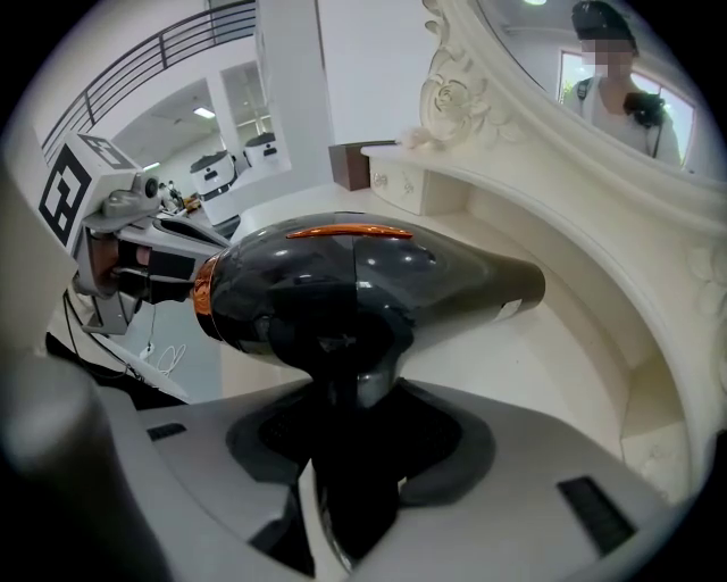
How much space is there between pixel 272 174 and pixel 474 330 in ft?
3.511

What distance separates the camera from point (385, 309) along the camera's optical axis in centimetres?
7.5

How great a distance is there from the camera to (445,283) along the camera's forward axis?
0.081 metres

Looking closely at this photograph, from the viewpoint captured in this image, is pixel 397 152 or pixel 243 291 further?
pixel 397 152

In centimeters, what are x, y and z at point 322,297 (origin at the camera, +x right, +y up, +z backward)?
(-1.7, -0.1, -7.1)

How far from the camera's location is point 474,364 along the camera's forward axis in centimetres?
11.1

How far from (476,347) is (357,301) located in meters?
0.111

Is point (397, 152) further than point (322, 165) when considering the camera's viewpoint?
No

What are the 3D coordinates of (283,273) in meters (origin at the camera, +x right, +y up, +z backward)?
(-0.034, 0.009, -0.069)

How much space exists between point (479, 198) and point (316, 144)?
0.900 m

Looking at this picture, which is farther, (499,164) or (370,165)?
(370,165)

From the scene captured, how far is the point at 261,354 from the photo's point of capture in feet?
0.264

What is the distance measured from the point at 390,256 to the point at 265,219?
0.336 meters

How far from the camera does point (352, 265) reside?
7.2 centimetres

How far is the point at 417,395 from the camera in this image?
0.260ft

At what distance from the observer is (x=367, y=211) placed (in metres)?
0.277

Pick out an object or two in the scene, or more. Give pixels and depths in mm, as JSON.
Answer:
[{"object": "hair dryer", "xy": [364, 284], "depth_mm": 73}]

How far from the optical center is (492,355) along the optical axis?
113mm
